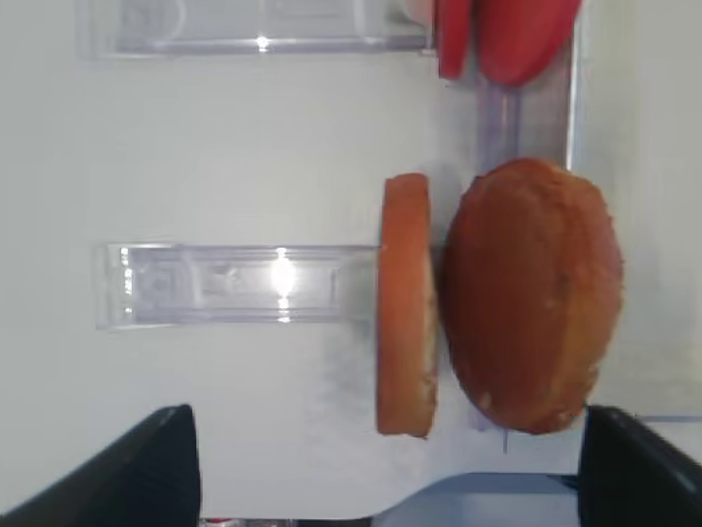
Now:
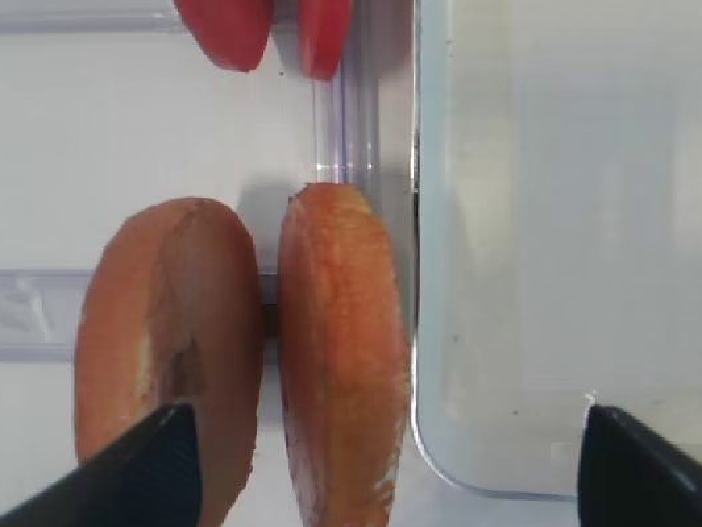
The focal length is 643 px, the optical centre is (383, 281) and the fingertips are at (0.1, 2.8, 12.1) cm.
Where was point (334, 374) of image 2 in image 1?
[574, 280]
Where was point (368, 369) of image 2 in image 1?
[598, 277]
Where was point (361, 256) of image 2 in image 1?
[584, 201]
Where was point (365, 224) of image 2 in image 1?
[580, 182]
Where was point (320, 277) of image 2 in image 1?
[552, 217]
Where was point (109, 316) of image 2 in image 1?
[403, 245]
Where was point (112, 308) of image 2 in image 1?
[404, 240]
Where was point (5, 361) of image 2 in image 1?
[202, 323]
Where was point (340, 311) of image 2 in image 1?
[576, 237]
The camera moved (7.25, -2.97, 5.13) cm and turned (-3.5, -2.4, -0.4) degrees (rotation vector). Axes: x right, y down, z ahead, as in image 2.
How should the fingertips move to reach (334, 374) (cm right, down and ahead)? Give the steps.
Same point in image 1: (574, 280)
Lens distortion: small
Corrected for the turn = (574, 280) rotated by (3.5, 2.4, 0.4) degrees = (604, 242)
Shift in x = 604 - 334 = 270 px
Pixels from centre = 604 - 383 = 221 px
Depth = (focal length * move right - pixels from centre * move ahead) / shift = (643 * 7.25 - 221 * 5.13) / 270 = (4661.75 - 1133.73) / 270 = 3528.02 / 270 = 13.1 cm
Right of the camera = (x - centre x) * depth / focal length = (334 - 383) * 13.1 / 643 = -1.0 cm
Down from the camera = (y - centre y) * depth / focal length = (374 - 281) * 13.1 / 643 = 1.9 cm
From the fingertips = (right, down, depth) - fingertips = (-1.0, 1.9, 13.1) - (0.1, 2.8, 12.1) = (-1.1, -0.9, 1.0) cm
Between the fingers? maybe
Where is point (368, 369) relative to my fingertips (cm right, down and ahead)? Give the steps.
Same point in image 1: (598, 277)
Lens distortion: small
Corrected for the turn = (598, 277) rotated by (3.5, 2.4, 0.4) degrees = (629, 239)
Shift in x = 629 - 368 = 261 px
Pixels from centre = 629 - 383 = 246 px
Depth = (focal length * move right - pixels from centre * move ahead) / shift = (643 * 7.25 - 246 * 5.13) / 261 = (4661.75 - 1261.98) / 261 = 3399.77 / 261 = 13.0 cm
Right of the camera = (x - centre x) * depth / focal length = (368 - 383) * 13.0 / 643 = -0.3 cm
Down from the camera = (y - centre y) * depth / focal length = (369 - 281) * 13.0 / 643 = 1.8 cm
From the fingertips = (right, down, depth) - fingertips = (-0.3, 1.8, 13.0) - (0.1, 2.8, 12.1) = (-0.4, -1.0, 0.9) cm
Between the fingers? maybe
